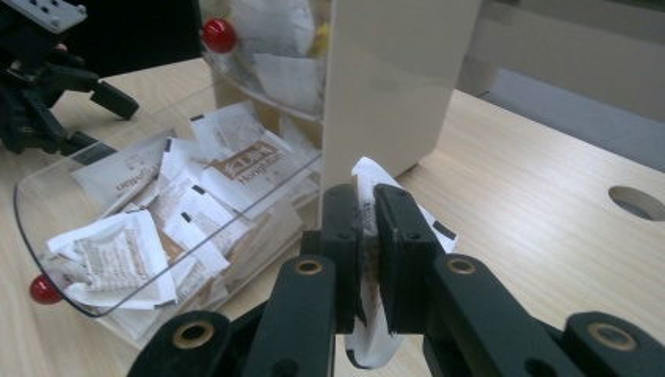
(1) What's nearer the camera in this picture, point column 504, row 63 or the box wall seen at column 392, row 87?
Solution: The box wall seen at column 392, row 87 is closer.
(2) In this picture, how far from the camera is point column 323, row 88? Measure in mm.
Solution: Approximately 173 mm.
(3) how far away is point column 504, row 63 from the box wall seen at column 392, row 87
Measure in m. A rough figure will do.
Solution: That's roughly 1.37 m.
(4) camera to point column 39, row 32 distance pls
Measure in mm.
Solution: 249 mm from the camera.
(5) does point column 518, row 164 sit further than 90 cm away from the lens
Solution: No.
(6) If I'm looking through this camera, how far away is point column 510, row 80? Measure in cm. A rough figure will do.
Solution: About 140 cm.
